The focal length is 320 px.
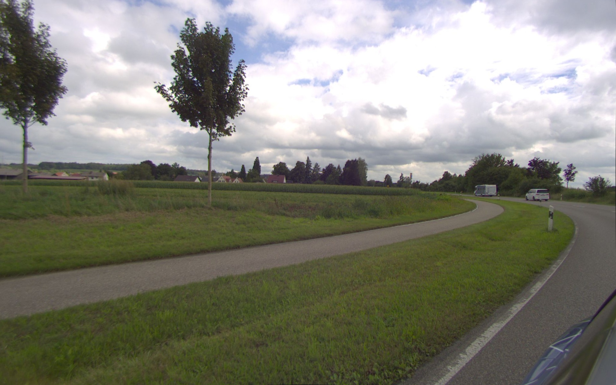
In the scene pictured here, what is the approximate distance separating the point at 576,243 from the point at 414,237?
4.71m

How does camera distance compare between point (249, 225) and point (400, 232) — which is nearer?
point (249, 225)

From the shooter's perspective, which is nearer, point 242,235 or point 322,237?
point 242,235

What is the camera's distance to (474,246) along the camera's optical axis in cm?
939

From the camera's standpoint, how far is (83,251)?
710cm

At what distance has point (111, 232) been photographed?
853 centimetres

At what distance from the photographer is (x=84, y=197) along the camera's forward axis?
1247 centimetres

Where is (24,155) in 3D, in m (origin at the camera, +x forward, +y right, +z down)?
(12.62, -11.09, -1.26)

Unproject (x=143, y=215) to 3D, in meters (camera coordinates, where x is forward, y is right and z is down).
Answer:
(10.67, -5.37, 0.85)

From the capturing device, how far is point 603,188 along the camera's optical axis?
46948 mm

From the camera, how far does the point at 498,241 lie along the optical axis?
983 centimetres

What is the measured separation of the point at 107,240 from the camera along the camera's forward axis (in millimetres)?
7917

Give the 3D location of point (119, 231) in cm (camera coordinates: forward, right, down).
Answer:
(861, -498, 112)

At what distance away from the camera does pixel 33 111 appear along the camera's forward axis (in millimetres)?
13162

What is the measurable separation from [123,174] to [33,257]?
8283 millimetres

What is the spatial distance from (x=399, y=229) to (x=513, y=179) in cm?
8001

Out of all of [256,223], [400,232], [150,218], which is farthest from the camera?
[400,232]

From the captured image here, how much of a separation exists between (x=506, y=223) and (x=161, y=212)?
614 inches

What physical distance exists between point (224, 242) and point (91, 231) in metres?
3.46

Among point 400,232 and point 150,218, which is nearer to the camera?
point 150,218

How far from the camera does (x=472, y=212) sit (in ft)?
77.6

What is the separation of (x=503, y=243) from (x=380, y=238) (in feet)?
11.6

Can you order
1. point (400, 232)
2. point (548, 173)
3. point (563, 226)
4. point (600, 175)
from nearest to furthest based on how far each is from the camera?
point (400, 232), point (563, 226), point (600, 175), point (548, 173)
